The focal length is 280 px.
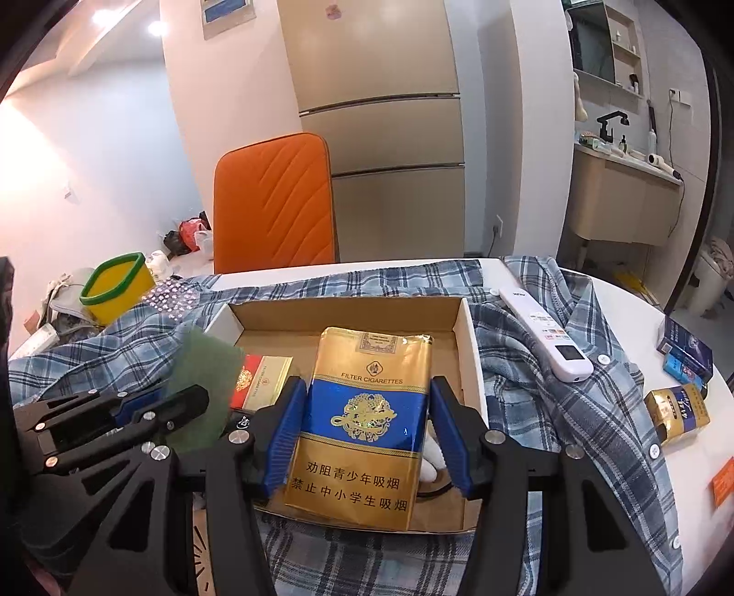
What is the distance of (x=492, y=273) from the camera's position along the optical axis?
326 millimetres

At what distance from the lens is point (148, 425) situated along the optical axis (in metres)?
0.092

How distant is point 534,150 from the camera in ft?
2.567

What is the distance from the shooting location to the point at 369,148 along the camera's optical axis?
80.8 centimetres

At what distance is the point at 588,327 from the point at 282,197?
0.544 meters

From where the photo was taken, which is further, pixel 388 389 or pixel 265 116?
pixel 265 116

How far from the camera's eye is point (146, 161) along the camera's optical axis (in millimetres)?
1894

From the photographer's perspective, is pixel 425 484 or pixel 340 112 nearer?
pixel 425 484

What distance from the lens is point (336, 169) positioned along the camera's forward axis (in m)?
0.864

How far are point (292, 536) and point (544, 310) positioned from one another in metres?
0.292

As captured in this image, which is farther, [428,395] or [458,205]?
[458,205]

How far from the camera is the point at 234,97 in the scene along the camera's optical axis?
1051mm

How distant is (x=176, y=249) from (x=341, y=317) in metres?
2.948

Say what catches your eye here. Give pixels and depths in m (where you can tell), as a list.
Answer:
- wall [36,151]
- upright gold-and-blue soft pack [364,431]: 0.103 m
- cardboard box [464,330]: 0.217 m

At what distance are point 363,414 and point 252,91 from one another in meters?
1.597

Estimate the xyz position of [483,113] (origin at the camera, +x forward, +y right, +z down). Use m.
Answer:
(1.060, 0.579, -0.975)

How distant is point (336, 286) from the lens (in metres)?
0.341

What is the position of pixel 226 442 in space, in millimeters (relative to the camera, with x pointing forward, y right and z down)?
(70, -42, 40)
